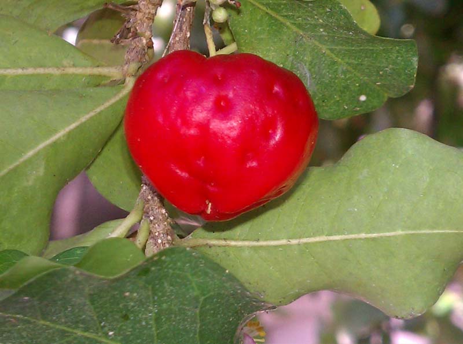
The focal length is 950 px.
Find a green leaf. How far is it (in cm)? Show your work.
Pixel: (116, 172)
Opposite edges: (119, 124), (122, 208)
Apparent size = sqrt((122 - 119)^2 + (208 - 124)^2) = 84 px
True size ≈ 1.0 cm
Depth = focal length * true size / apparent size = 950 * 1.0 / 84 = 11.3 cm
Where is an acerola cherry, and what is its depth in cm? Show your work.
Pixel: (220, 130)
Opposite edges: (124, 120), (313, 141)
Apparent size = sqrt((313 - 124)^2 + (141 - 120)^2) = 190 px
True size ≈ 1.9 cm
Depth = focal length * true size / apparent size = 950 * 1.9 / 190 = 9.5 cm
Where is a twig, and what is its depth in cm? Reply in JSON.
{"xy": [155, 219], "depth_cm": 11.0}
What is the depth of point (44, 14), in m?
0.123
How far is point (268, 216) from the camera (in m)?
0.110
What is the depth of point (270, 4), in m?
0.109
